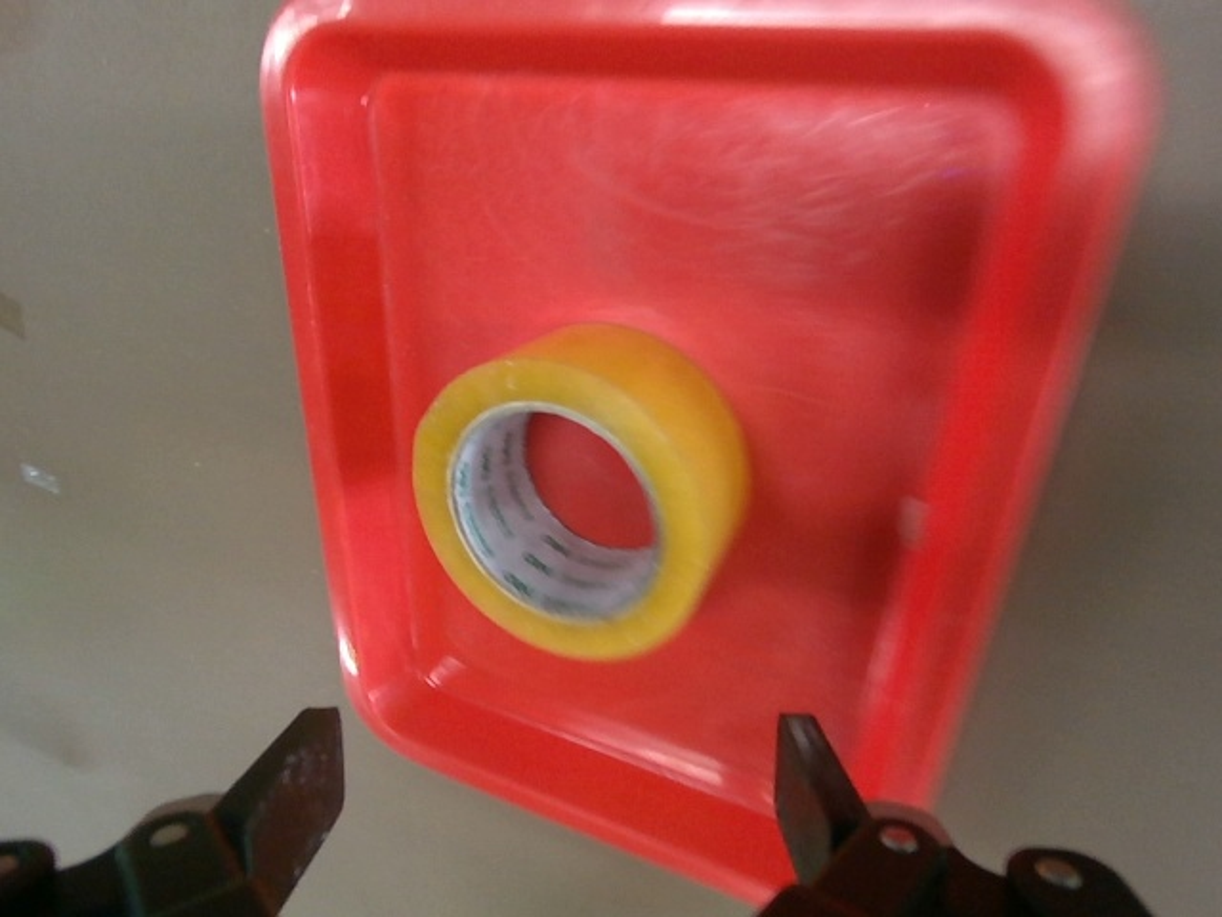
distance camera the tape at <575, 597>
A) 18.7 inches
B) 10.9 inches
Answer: B) 10.9 inches
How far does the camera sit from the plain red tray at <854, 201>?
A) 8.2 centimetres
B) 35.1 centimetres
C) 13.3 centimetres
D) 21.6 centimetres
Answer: D) 21.6 centimetres
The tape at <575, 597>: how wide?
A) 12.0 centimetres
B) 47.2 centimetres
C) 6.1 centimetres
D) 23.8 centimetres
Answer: A) 12.0 centimetres
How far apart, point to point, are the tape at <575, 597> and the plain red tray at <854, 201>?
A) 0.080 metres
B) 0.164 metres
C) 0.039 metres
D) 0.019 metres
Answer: B) 0.164 metres
